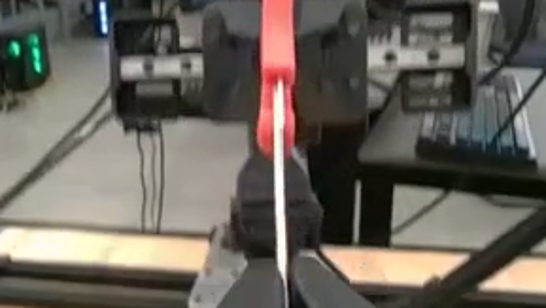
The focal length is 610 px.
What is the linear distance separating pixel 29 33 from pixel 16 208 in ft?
7.507

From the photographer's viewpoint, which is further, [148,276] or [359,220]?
[359,220]

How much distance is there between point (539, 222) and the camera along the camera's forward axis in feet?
1.730

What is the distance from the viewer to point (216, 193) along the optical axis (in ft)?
9.505

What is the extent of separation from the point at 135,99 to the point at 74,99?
173.03 inches

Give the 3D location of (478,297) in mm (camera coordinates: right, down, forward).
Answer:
(200, 141, 613)

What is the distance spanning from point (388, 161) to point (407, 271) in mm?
201

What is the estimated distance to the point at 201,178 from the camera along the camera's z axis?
10.069 feet

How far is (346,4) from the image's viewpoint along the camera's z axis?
285 millimetres

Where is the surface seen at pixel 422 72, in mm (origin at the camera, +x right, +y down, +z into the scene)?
(72, -39, 308)

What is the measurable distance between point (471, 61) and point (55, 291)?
50.9cm

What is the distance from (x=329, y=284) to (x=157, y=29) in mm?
255

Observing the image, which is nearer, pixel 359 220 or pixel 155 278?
pixel 155 278

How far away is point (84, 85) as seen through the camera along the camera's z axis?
4781 mm

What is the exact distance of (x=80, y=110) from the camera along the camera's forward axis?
4234 mm

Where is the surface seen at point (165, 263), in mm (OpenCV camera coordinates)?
(-126, 128, 702)

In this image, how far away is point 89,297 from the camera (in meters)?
0.631

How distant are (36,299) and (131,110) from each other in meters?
0.400

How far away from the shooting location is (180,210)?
274.2cm

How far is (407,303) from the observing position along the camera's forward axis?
0.584 m
